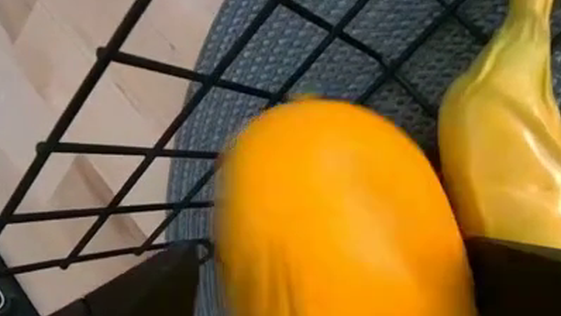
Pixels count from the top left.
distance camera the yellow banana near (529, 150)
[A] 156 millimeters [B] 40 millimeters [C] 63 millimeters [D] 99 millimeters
[D] 99 millimeters
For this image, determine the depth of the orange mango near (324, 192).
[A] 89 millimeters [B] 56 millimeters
[A] 89 millimeters
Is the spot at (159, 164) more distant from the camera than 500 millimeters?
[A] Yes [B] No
[B] No
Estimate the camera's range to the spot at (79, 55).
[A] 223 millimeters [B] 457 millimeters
[A] 223 millimeters
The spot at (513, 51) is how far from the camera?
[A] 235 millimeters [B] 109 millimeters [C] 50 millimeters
[B] 109 millimeters
